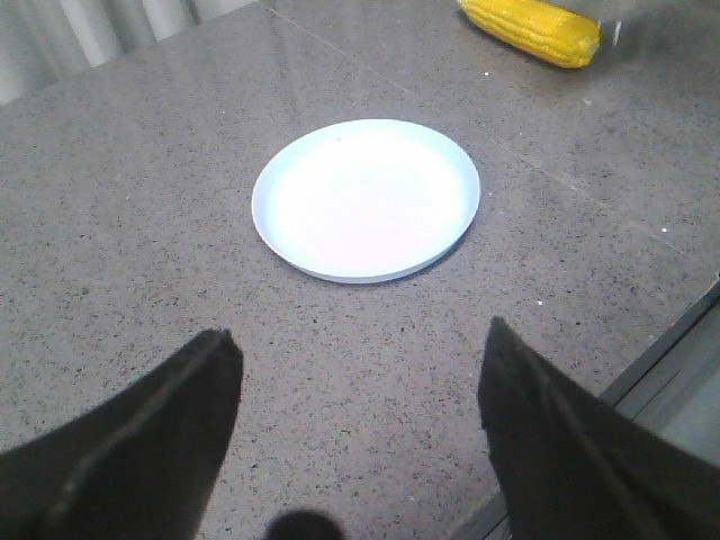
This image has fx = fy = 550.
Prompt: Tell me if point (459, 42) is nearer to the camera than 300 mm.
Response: nope

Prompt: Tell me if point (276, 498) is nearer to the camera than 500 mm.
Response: yep

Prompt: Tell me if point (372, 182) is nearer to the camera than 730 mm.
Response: yep

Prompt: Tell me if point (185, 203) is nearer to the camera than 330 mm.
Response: nope

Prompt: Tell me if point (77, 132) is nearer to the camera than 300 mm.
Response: nope

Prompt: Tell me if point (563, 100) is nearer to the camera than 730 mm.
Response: yep

